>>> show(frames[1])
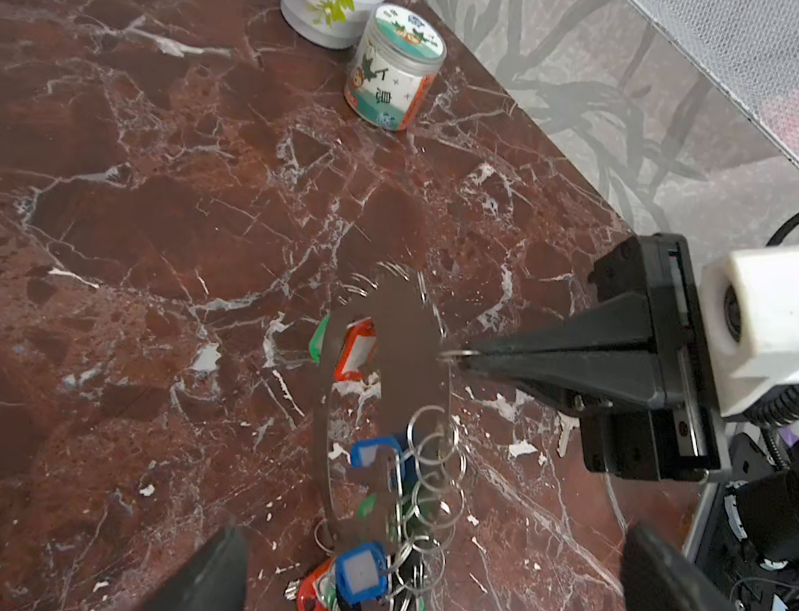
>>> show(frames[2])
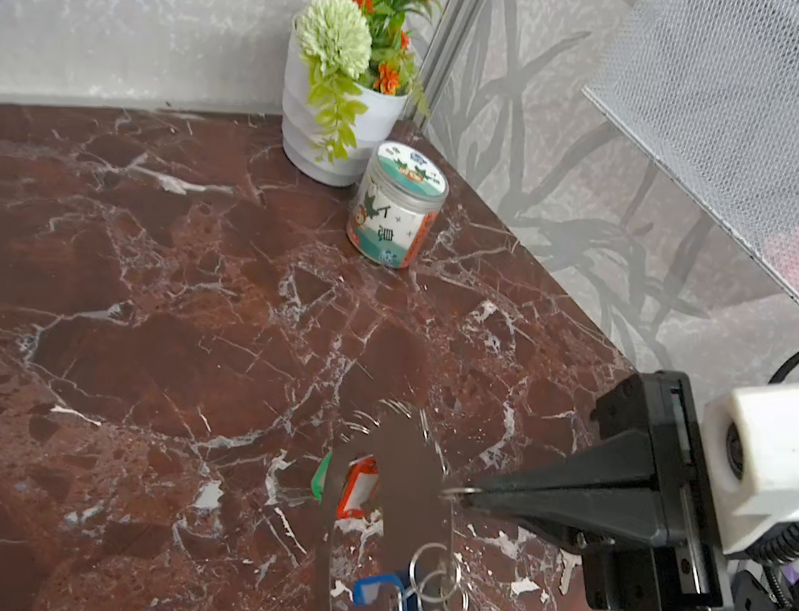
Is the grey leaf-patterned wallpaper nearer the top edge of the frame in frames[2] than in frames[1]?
no
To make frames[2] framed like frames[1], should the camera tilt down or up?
down
